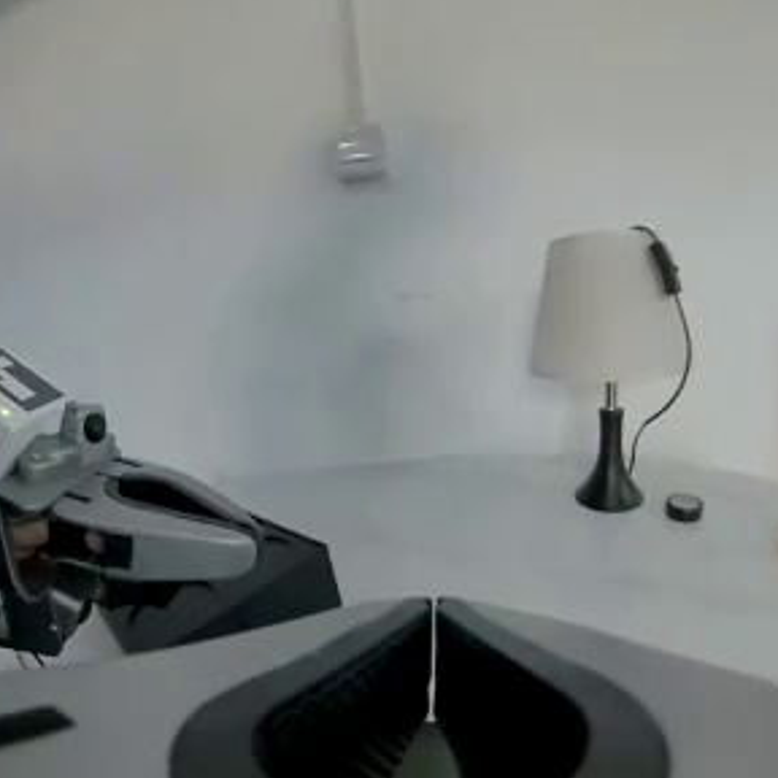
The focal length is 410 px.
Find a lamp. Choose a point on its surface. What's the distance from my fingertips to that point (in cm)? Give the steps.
Where the fingertips would meet: at (413, 591), depth ≈ 10.7 cm
Lamp: at (603, 322), depth ≈ 42.2 cm
Forward = object depth − fingertip depth = 42.2 − 10.7 = 31.5 cm
Right of the fingertips ≈ 18.7 cm
Down from the fingertips ≈ -13.7 cm
Straight-line distance = √(forward² + right² + down²) = √(31.5² + 18.7² + (-13.7)²) = 39.1 cm
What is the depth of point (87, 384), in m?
0.736
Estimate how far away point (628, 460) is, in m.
0.807
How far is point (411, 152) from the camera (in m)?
0.672
